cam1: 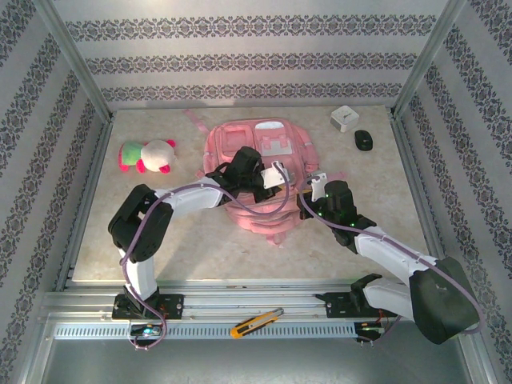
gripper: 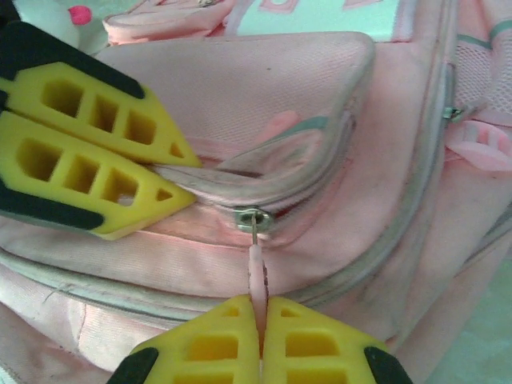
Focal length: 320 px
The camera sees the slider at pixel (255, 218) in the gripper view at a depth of 4.1 in.
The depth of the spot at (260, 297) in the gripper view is 3.3 in.
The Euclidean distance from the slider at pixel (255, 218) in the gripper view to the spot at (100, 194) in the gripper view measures 1.9 in.
